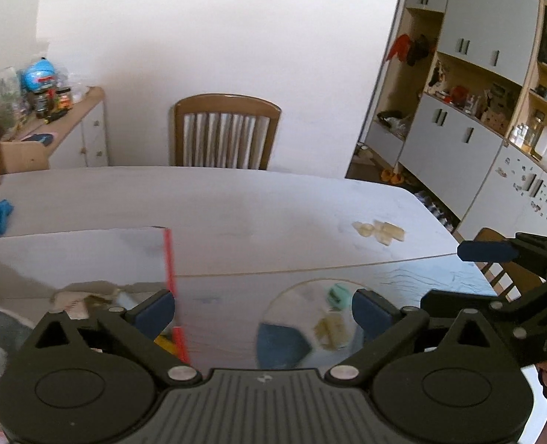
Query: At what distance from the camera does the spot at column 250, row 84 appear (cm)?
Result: 110.0 centimetres.
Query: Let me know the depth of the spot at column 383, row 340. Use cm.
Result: 7.1 centimetres.
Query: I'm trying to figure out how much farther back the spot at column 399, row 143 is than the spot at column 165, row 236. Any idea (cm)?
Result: 228.1 centimetres.
